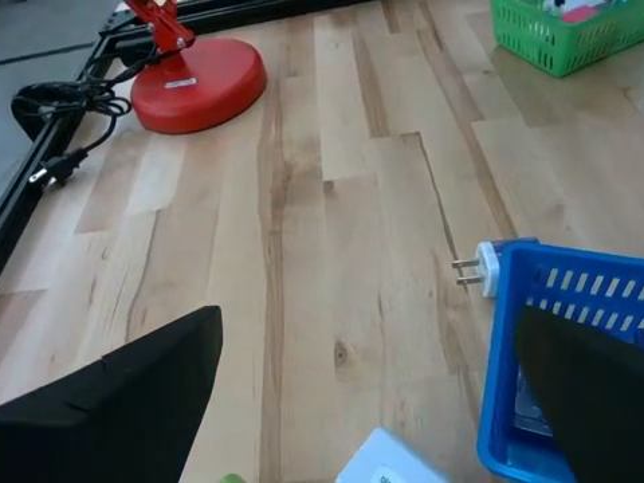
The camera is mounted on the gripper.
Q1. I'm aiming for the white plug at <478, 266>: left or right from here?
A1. It's right for the white plug at <478, 266>.

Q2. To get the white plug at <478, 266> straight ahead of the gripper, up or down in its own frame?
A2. It's down in the gripper's frame.

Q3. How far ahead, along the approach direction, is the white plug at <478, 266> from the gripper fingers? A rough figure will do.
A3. 15 cm.

